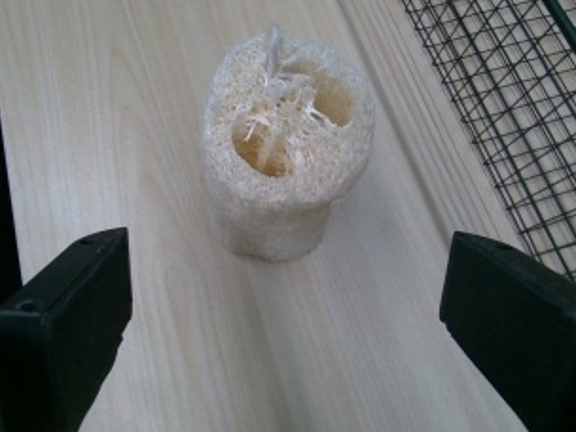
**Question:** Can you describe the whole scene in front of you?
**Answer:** My two black gripper jaws come in from the left and right edges, open and apart. Beyond them, a cream-coloured loofah with holes in its top stands on a pale wood-grain surface. A black wire grid is in the upper right corner.

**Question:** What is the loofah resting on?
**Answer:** It is on a light wood-grain surface.

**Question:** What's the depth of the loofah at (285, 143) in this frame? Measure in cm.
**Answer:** 14.0 cm

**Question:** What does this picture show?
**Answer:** A pale, fibrous loofah stands on a light wood-grain surface between the two dark jaws of my gripper.

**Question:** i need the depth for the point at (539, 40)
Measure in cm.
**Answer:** 25.4 cm

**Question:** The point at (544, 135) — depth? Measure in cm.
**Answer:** 24.2 cm

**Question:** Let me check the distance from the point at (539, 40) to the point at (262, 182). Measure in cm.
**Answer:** 21.5 cm

